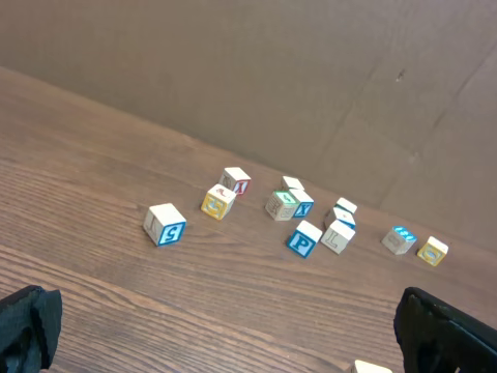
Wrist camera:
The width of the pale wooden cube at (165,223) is 4 cm.
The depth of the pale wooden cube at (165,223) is 34 cm.
